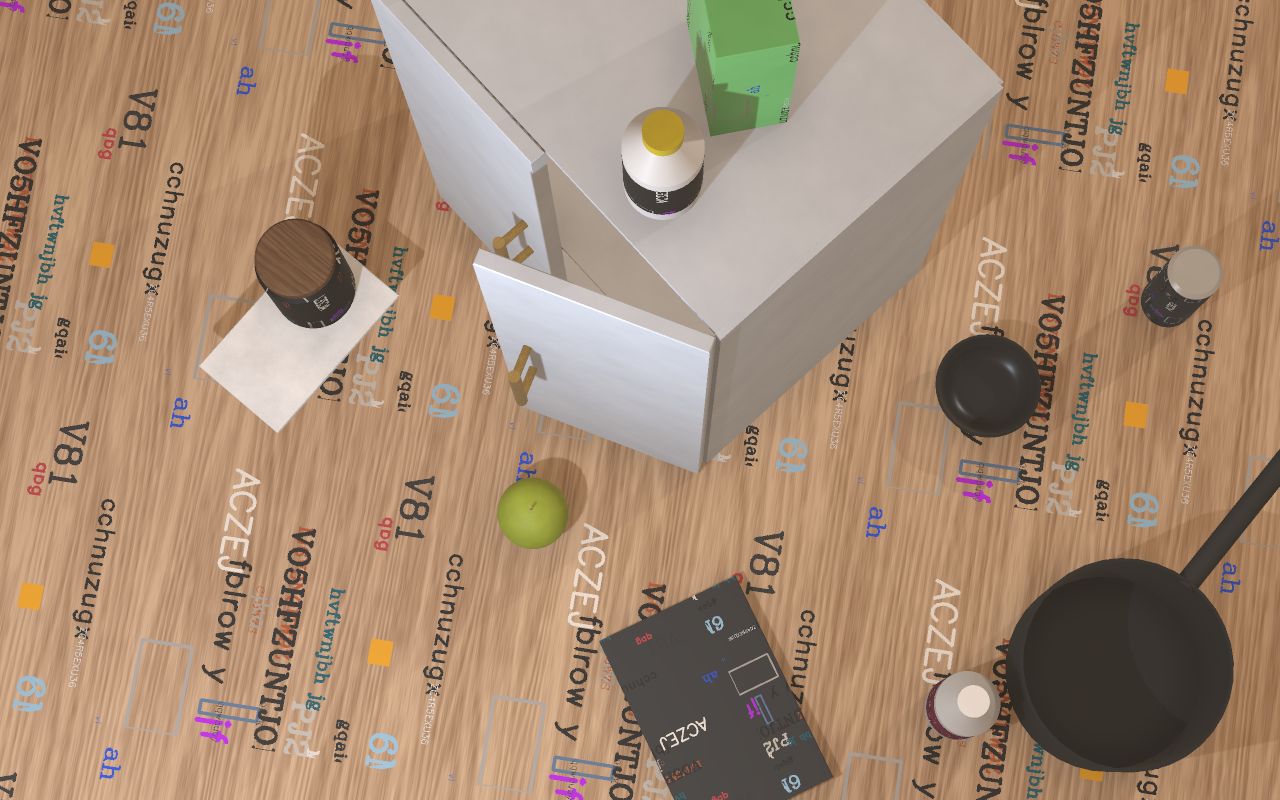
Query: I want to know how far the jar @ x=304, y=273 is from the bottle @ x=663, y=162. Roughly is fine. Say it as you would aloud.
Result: sixty centimetres
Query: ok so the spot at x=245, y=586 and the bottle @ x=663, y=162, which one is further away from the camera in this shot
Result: the spot at x=245, y=586
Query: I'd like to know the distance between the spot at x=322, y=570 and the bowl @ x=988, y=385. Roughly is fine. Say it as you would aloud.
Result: sixty-nine centimetres
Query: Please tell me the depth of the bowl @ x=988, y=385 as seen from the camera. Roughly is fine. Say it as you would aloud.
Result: two hundred thirty-two centimetres
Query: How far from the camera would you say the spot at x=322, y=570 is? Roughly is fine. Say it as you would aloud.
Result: two hundred thirty centimetres
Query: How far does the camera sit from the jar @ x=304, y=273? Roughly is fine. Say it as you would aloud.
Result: two hundred fourteen centimetres
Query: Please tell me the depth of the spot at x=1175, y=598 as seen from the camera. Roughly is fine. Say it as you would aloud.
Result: two hundred twenty-five centimetres
